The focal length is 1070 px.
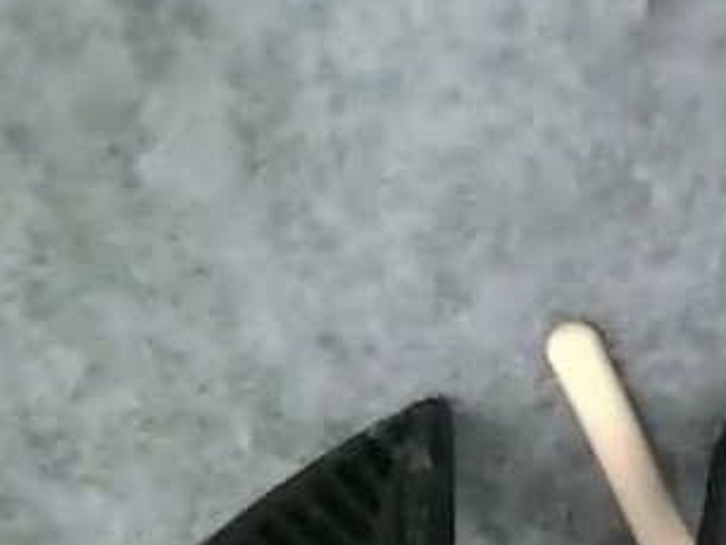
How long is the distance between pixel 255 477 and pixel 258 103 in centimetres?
4.2

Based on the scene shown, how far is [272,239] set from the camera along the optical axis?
11.0 cm

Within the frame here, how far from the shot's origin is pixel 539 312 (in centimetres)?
11.3

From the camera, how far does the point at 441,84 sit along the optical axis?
0.104m

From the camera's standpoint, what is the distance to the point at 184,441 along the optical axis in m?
0.119

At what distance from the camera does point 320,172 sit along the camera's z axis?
0.352 ft

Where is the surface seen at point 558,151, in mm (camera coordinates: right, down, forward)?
(19, -12, 106)

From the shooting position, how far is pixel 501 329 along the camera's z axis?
0.114 meters

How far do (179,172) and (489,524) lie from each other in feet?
0.172

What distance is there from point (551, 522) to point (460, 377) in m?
0.022

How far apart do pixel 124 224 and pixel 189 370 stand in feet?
0.055

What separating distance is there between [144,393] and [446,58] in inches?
1.85

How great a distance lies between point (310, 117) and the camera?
10.5cm

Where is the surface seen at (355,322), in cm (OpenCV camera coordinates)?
(-0.1, 0.5, 11.3)

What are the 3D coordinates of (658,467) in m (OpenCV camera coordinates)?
(0.034, 0.023, 0.121)

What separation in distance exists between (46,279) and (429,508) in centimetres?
4.5

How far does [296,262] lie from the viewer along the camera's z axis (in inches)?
4.37

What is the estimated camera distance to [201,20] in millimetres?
102
